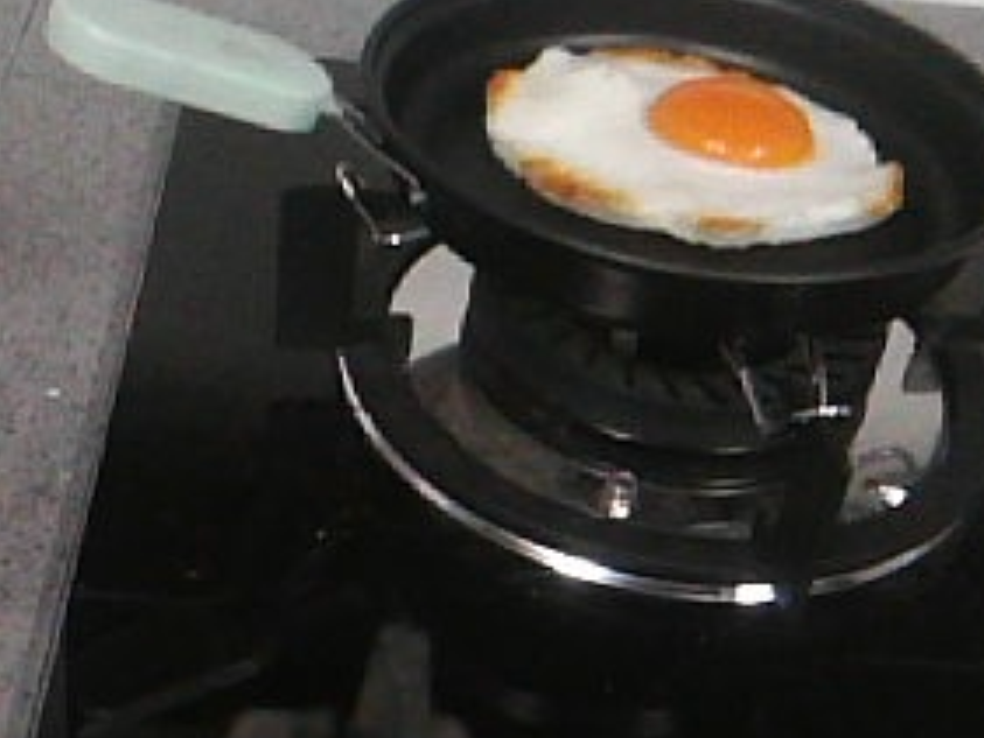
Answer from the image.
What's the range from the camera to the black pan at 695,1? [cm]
Approximately 48.0 cm.
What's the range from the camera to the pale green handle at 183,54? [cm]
Approximately 36.6 cm.
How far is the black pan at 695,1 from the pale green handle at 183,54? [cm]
It's about 17.8 cm.
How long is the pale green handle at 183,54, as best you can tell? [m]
I'd put the pale green handle at 183,54 at 0.065 m.
